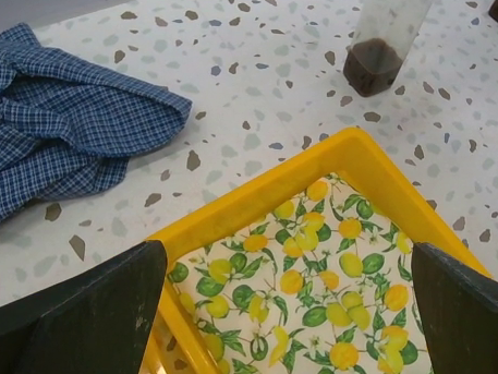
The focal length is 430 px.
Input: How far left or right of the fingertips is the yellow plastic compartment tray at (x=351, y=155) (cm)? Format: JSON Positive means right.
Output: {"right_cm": 5.1}
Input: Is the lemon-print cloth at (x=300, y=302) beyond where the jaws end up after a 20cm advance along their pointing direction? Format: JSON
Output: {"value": false}
